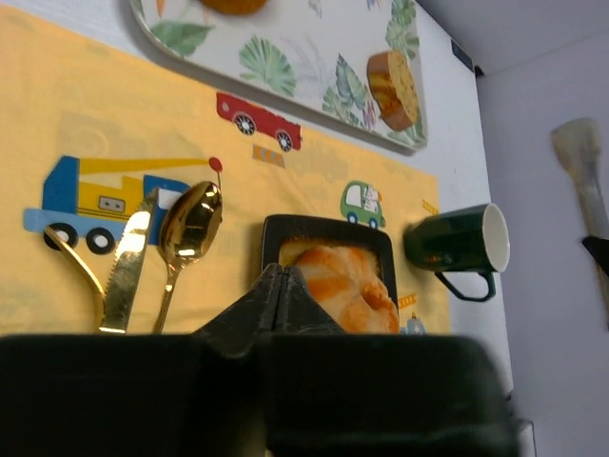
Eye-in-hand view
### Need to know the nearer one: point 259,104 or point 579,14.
point 259,104

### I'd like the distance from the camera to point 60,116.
9.4 in

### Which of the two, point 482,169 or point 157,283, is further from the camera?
point 482,169

